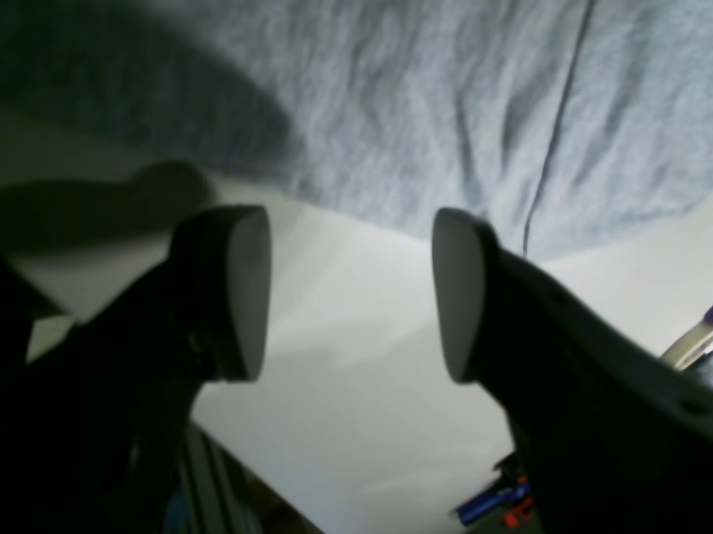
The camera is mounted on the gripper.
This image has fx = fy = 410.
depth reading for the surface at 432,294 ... 20.1 cm.
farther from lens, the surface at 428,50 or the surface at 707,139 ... The surface at 707,139.
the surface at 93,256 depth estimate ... 10.8 cm.
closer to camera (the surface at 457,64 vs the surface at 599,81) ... The surface at 457,64.
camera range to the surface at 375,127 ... 12.5 cm.
